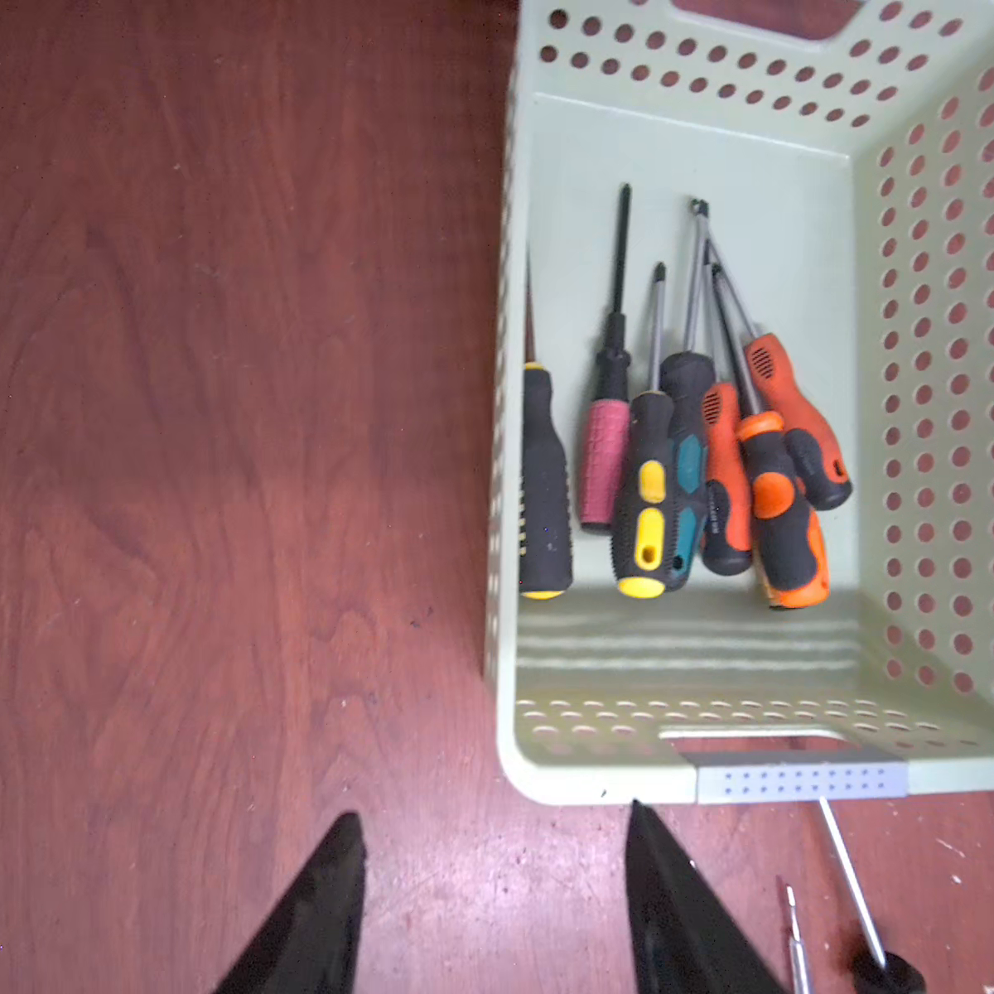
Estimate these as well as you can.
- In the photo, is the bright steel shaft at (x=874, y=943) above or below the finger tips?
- The bright steel shaft at (x=874, y=943) appears below the finger tips in the photo.
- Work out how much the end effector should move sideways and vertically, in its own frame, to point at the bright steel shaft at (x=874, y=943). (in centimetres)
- Move the gripper 17.4 centimetres right and 20.0 centimetres down.
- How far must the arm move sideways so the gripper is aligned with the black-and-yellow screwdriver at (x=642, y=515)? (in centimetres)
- 5.5 centimetres right or so.
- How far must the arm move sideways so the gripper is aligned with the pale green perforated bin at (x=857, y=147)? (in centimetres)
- 19.2 centimetres right or so.
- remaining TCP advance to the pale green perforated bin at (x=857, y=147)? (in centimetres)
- 28.7 centimetres forward.
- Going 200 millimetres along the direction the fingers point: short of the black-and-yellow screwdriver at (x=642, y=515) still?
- no
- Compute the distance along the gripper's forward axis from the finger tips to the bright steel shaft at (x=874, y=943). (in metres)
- 0.083 metres in the pointing direction.
